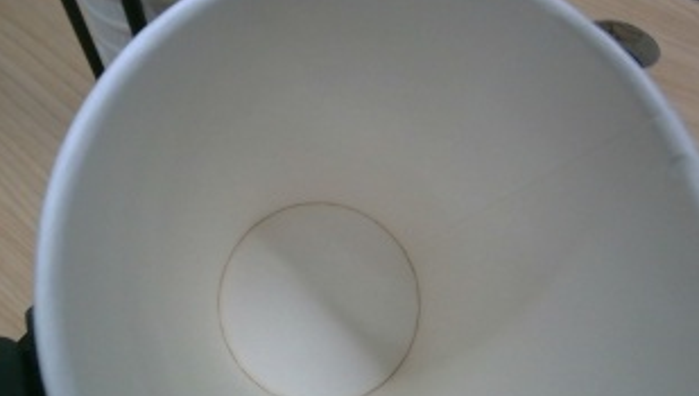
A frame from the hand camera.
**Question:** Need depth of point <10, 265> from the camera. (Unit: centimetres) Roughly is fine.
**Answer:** 22 cm.

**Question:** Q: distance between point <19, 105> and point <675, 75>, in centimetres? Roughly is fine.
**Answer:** 40 cm.

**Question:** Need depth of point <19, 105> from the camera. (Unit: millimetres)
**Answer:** 271 mm.

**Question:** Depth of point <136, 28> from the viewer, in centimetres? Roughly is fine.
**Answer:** 16 cm.

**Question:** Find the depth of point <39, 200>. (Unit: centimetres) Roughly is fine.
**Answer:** 24 cm.

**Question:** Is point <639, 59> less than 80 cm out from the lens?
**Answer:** Yes.

